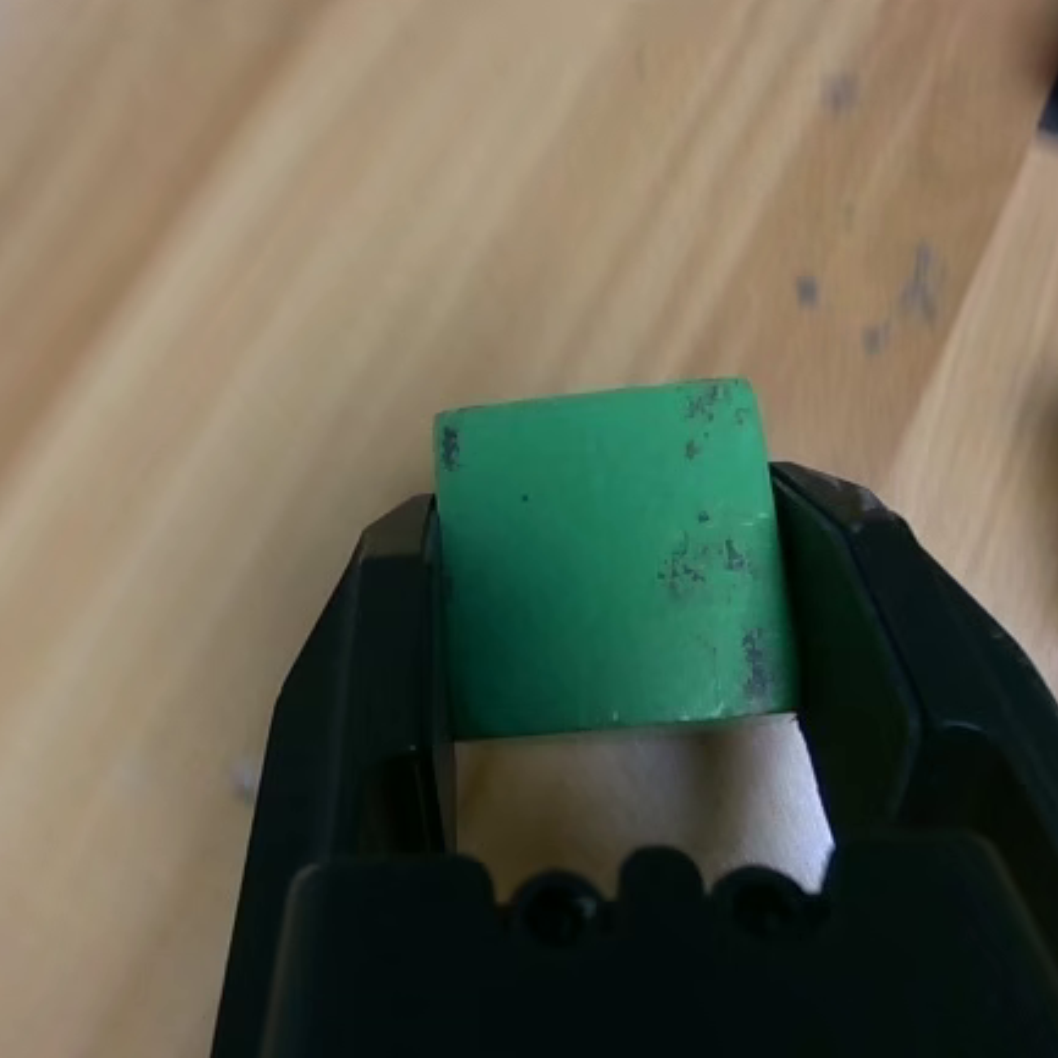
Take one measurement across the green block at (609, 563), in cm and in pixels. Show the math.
Real size ≈ 4.1 cm
Edge pixels: (592, 395), (627, 725)
Size in the image = sqrt((627 - 592)^2 + (725 - 395)^2) = 332 px
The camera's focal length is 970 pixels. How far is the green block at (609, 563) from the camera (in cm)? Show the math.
Depth = focal length * real size / size in the image = 970 * 4.1 / 332 = 12.0 cm
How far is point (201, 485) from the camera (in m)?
0.175
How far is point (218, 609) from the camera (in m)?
0.167
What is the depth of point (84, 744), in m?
0.162
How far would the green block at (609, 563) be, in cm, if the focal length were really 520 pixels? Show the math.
Depth = focal length * real size / size in the image = 520 * 4.1 / 332 = 6.4 cm
